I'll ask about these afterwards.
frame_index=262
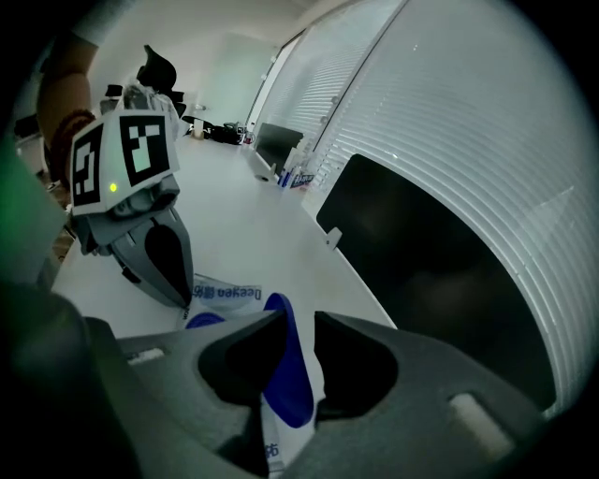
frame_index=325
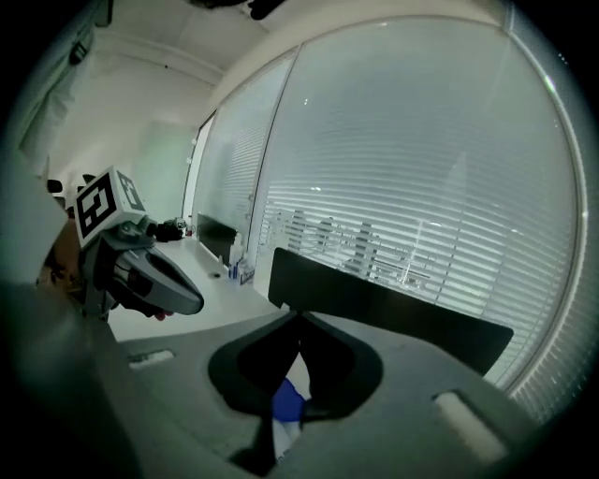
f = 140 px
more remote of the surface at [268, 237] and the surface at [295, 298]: the surface at [268, 237]
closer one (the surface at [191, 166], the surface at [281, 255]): the surface at [281, 255]
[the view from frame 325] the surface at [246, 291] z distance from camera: 56cm
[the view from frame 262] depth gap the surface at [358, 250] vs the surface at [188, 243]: 18cm
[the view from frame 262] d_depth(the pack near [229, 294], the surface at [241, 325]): 9cm
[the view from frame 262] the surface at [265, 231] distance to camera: 32cm
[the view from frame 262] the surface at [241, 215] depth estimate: 33cm
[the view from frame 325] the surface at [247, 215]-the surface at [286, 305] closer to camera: the surface at [286, 305]
